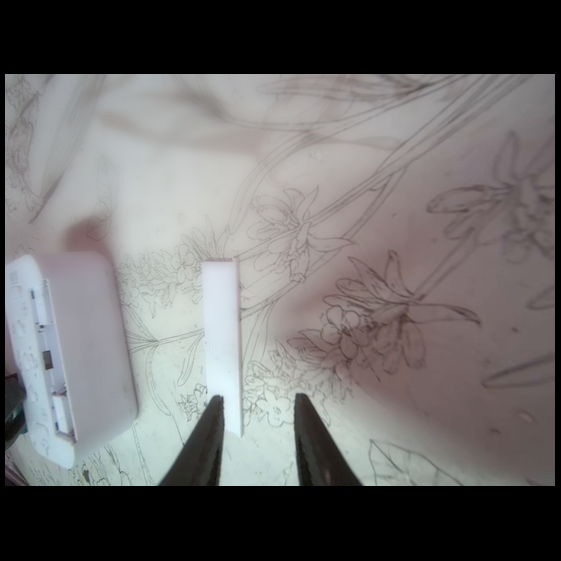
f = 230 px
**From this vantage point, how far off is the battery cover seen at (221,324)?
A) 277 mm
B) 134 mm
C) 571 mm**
B

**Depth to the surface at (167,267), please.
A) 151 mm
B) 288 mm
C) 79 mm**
A

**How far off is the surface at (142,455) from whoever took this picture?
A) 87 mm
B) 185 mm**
B

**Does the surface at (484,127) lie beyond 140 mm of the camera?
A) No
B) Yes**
A

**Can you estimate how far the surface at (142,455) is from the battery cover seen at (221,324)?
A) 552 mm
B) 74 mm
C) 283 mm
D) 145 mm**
D

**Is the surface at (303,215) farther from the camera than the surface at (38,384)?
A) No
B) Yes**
A

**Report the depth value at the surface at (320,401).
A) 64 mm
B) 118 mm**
B

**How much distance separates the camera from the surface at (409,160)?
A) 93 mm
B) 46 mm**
A

